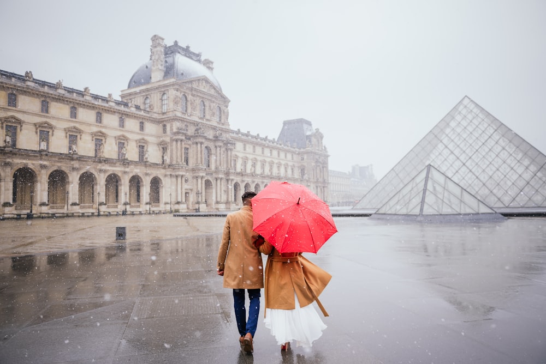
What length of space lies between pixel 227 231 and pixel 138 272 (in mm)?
4235

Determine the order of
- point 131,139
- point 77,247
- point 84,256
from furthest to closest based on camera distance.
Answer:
point 131,139 → point 77,247 → point 84,256

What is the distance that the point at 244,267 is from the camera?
3234mm

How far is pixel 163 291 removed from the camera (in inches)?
208

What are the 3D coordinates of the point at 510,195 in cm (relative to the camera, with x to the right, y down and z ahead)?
(1942, 114, 2753)

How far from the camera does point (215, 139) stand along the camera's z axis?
51.5 metres

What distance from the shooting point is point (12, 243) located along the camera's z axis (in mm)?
11344

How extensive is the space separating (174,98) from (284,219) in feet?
154

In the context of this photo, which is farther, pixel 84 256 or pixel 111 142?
pixel 111 142

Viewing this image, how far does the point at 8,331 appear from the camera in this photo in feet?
12.0

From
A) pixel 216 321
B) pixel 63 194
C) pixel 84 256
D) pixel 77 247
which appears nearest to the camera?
pixel 216 321

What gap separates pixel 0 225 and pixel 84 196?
1752 cm

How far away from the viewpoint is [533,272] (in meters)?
5.98

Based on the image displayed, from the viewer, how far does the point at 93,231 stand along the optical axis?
15.8m

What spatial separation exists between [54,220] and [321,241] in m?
30.1

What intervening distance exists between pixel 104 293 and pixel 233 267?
2994 mm

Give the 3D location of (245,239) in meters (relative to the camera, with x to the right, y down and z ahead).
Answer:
(-0.27, 0.56, 3.26)

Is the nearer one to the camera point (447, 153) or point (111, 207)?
point (447, 153)

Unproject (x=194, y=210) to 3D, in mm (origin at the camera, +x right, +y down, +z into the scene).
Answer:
(-10800, 3924, 46156)

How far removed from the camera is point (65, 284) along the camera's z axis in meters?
5.64

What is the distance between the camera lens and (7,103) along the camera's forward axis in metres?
32.5

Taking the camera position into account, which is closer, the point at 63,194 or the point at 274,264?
the point at 274,264

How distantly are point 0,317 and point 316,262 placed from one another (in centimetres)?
547
